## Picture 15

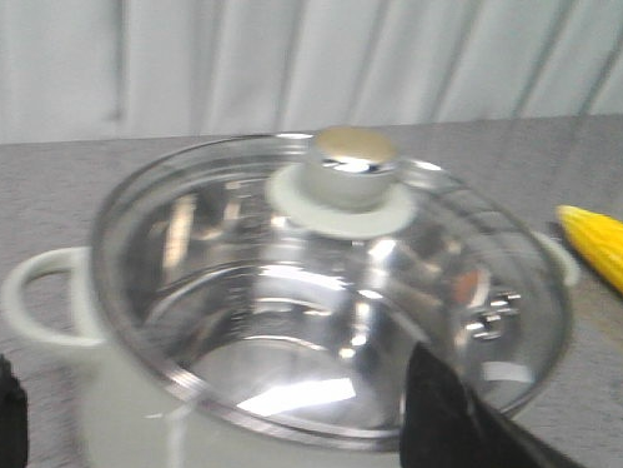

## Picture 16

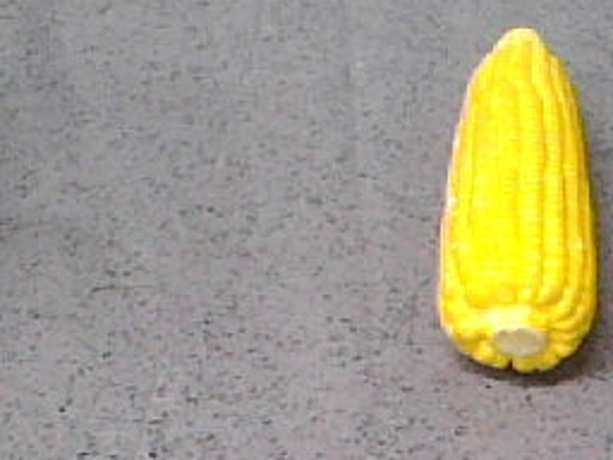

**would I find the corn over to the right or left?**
right

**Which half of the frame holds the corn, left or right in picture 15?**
right

